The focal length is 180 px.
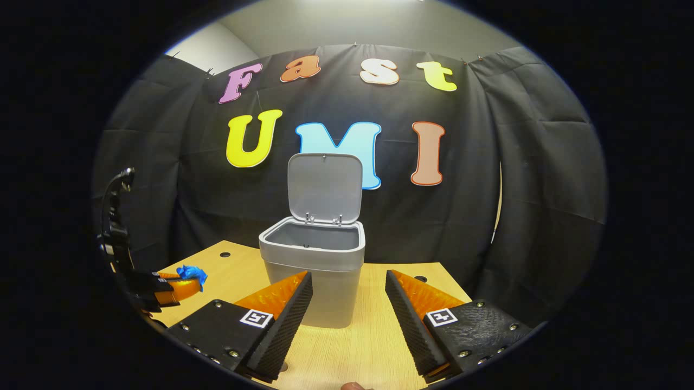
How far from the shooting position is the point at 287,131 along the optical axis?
62.2 centimetres

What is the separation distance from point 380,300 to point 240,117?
101.8cm

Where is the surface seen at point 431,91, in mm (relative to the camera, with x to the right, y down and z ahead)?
(370, -546, 558)

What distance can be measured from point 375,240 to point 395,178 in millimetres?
294

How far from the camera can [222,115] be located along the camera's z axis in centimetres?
61.0

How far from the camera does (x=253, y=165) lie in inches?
25.22

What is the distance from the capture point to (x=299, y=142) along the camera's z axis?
2.052ft

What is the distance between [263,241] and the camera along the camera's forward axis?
26.0 centimetres

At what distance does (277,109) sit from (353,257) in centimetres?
72.4

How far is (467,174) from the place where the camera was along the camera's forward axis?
0.61 m

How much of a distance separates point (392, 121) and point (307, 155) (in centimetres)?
41.0

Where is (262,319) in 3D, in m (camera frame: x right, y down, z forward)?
(-0.044, 0.070, 0.060)

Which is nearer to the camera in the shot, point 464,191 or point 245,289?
point 245,289

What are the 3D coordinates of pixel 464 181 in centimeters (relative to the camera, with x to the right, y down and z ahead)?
(49.6, -8.9, 61.5)

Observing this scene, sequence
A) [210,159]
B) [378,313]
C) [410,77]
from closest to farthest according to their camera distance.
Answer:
[378,313] < [410,77] < [210,159]

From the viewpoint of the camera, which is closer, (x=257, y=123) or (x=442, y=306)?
(x=442, y=306)

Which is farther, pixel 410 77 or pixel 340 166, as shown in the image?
pixel 410 77

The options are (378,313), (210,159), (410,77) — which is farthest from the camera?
(210,159)

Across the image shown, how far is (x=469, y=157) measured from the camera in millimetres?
591

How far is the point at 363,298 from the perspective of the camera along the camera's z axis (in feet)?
1.54

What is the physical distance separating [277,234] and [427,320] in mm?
348

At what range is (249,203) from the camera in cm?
67.8

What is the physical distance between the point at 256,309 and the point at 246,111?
880mm
